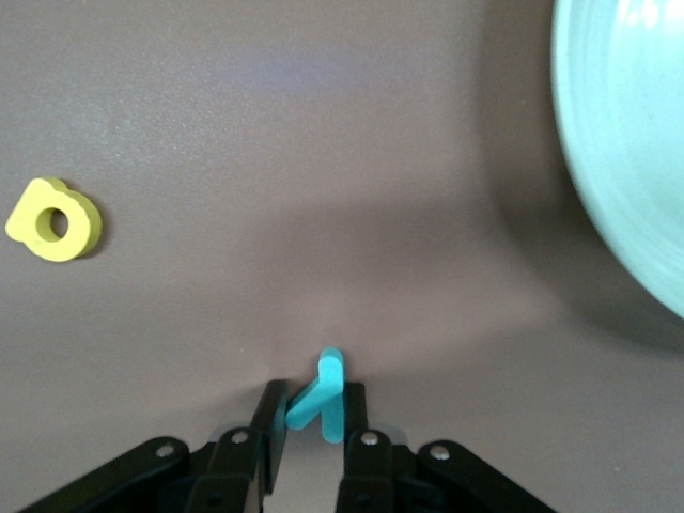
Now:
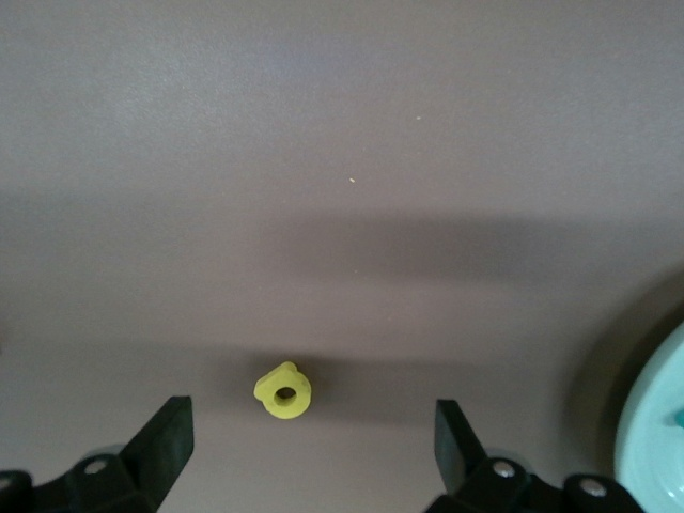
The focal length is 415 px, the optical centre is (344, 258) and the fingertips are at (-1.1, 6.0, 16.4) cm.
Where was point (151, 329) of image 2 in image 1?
out of view
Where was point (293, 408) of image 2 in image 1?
[67, 245]
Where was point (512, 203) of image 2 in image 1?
out of view
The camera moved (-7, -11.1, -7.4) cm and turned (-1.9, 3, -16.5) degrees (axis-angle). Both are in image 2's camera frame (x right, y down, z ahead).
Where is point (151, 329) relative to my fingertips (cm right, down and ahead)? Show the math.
Same point in image 1: out of view, so can't triangulate
Depth ≈ 20.6 cm
Right of the camera = (x − centre x) × depth / focal length = (151 − 344) × 20.6 / 415 = -9.6 cm
Down from the camera = (y − centre y) × depth / focal length = (329 − 258) × 20.6 / 415 = 3.5 cm
Offset = (right, down, depth) − fingertips = (-9.6, 3.5, 20.6) − (-1.1, 6.0, 16.4) = (-8.5, -2.5, 4.2) cm
If I closed now, would that point be between the fingertips? no
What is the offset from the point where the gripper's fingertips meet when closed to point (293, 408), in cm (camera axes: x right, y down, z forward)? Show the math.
Same point in image 1: (67, 245)
Lens distortion: small
Corrected for the turn = (67, 245) rotated by (1.9, -3, 16.5) degrees = (51, 146)
Parallax in y = 146 − 408 = -262 px
Pixels from centre = 146 − 258 = -112 px
Depth = (focal length × move down − pixels from centre × move ahead) / parallax = (415 × (-11.1) − (-112) × (-7.4)) / (-262) = (-4606.5 − 828.8) / (-262) = -5435.3 / (-262) = 20.7 cm
Right of the camera = (x − centre x) × depth / focal length = (293 − 344) × 20.7 / 415 = -2.5 cm
Down from the camera = (y − centre y) × depth / focal length = (408 − 258) × 20.7 / 415 = 7.5 cm
Offset = (right, down, depth) − fingertips = (-2.5, 7.5, 20.7) − (-1.1, 6.0, 16.4) = (-1.4, 1.5, 4.3) cm
If I closed now, would that point be between the fingertips? no
